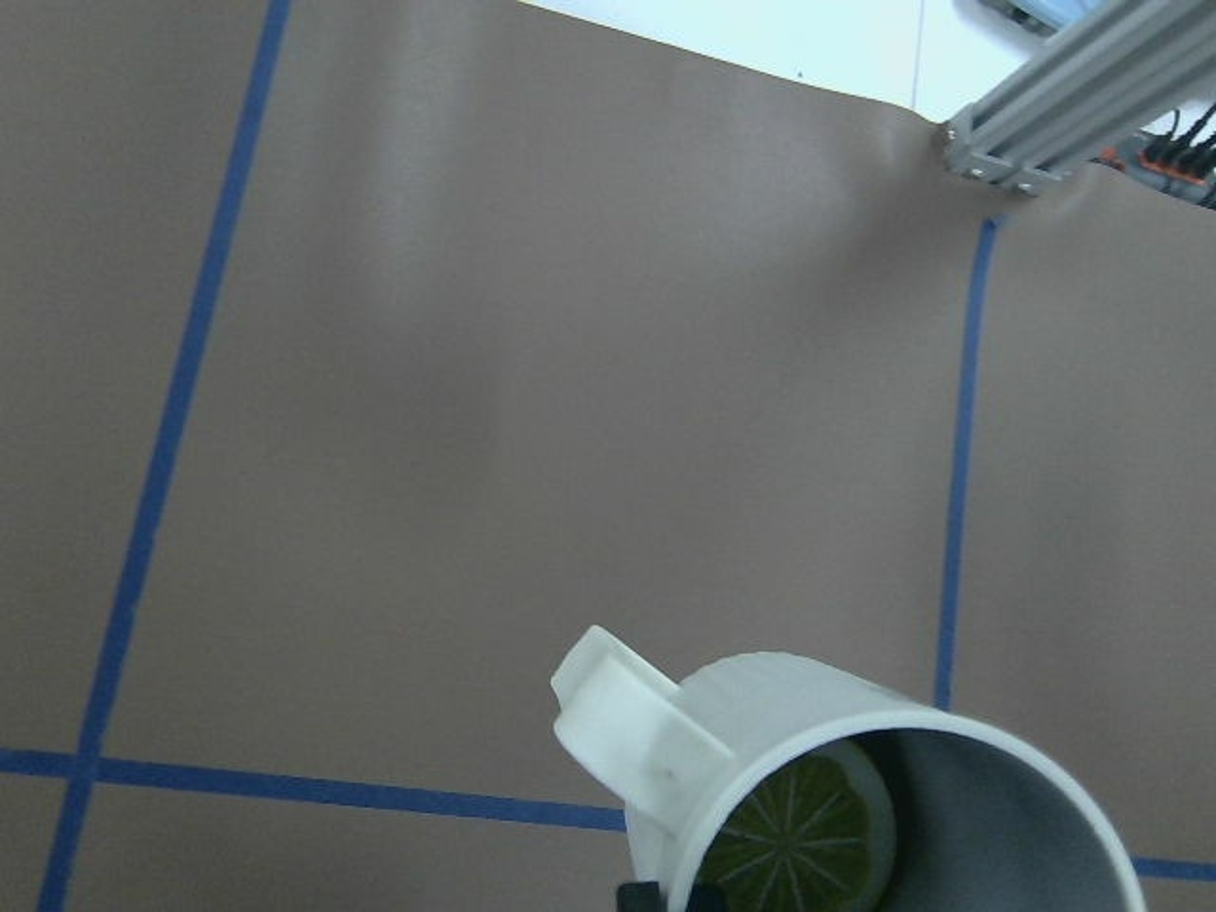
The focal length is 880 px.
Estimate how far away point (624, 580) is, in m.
0.434
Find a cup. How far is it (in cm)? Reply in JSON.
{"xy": [973, 821], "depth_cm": 19.6}
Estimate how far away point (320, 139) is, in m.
0.427
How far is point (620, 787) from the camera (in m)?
0.162
